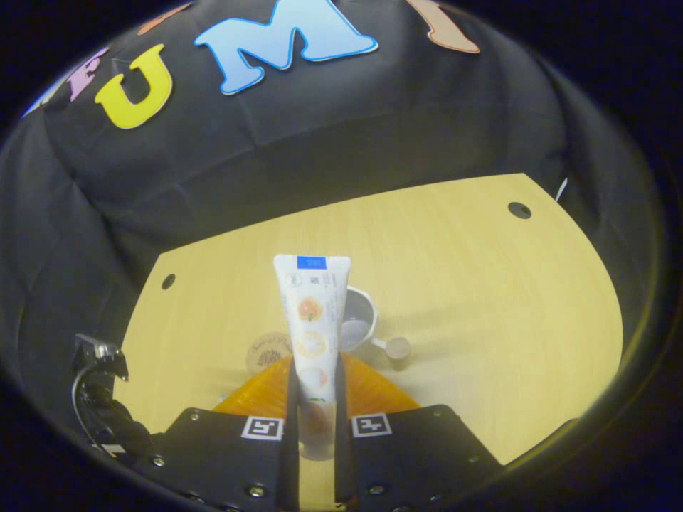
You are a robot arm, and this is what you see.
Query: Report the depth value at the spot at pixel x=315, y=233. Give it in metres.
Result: 0.431
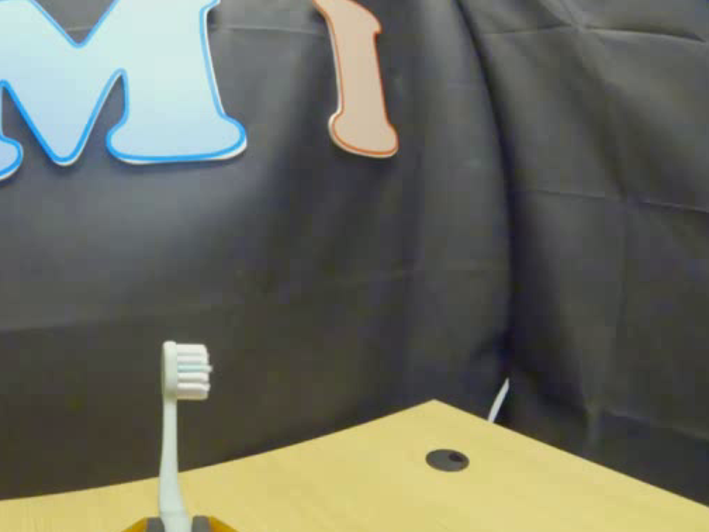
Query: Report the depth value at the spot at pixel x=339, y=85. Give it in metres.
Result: 0.684
